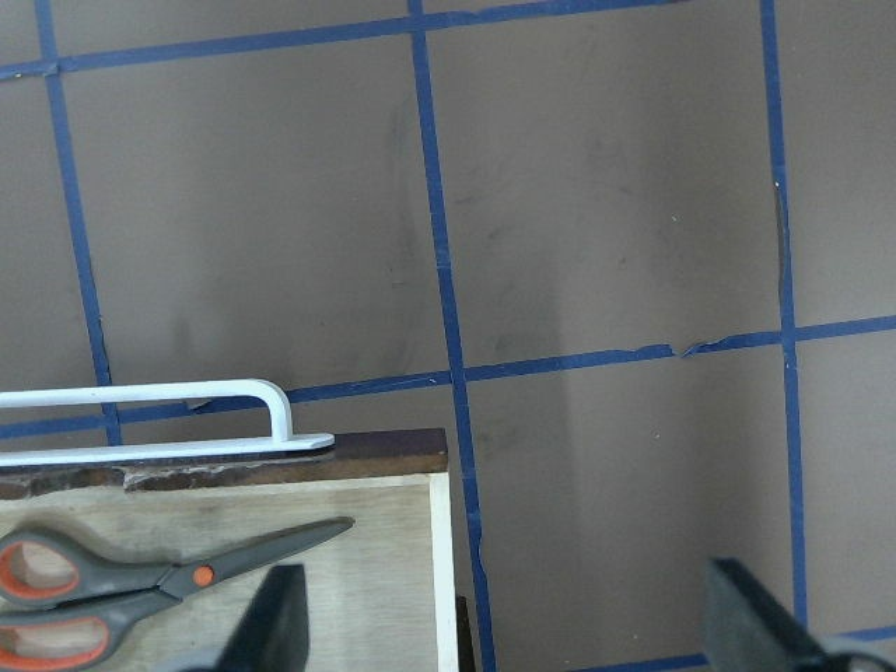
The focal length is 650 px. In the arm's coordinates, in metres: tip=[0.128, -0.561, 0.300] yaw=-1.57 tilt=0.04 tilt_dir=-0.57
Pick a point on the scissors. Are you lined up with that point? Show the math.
Scissors: at (88, 598)
Spot straight below the gripper: (460, 392)
Gap right in the image ≈ -0.194 m
Gap up in the image ≈ -0.081 m
Image right, in the arm's axes = (cos(yaw), sin(yaw)) = (cos(-1.57), sin(-1.57)) = (0.001, -1.000)
Image up, in the arm's axes = (-sin(yaw), cos(yaw)) = (1.000, 0.001)
Move = gap right * image right + gap up * image up = -0.194 * (0.001, -1.000) + (-0.081) * (1.000, 0.001) = (-0.081, 0.194) m
Goal = tip + move = (0.128, -0.561) + (-0.081, 0.194) = (0.047, -0.367) m
Distance to move = sqrt((-0.081)^2 + 0.194^2) = 0.210 m
Lined up (within 0.02 m)? 0.210 >= 0.02, so no
